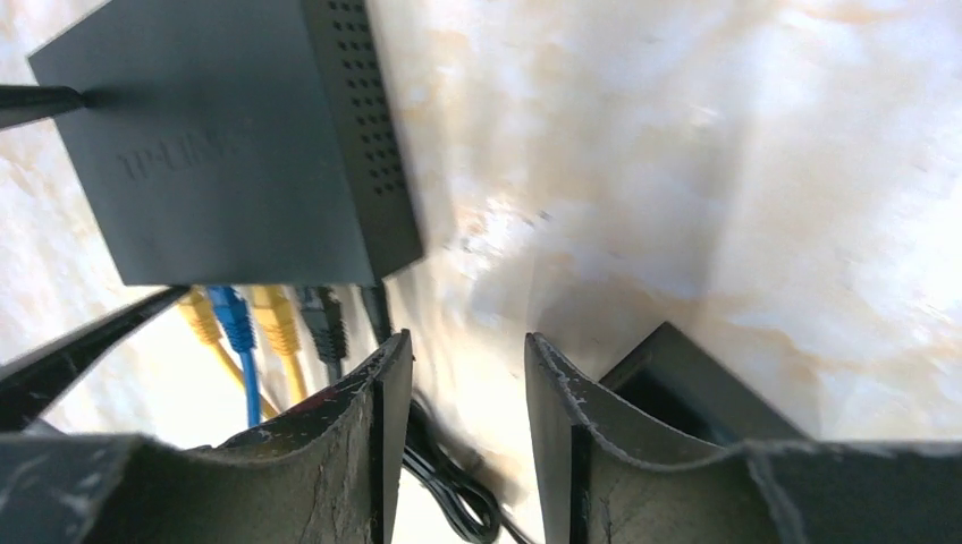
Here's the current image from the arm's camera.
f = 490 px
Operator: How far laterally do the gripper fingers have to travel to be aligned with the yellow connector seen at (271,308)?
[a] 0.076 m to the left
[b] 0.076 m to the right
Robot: [a]
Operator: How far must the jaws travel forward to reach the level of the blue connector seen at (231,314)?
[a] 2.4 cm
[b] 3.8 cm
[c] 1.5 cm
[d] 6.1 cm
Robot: [b]
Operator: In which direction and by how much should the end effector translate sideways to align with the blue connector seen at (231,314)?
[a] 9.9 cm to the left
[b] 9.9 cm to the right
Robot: [a]
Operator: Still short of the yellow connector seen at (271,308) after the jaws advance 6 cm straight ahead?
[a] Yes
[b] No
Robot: [b]
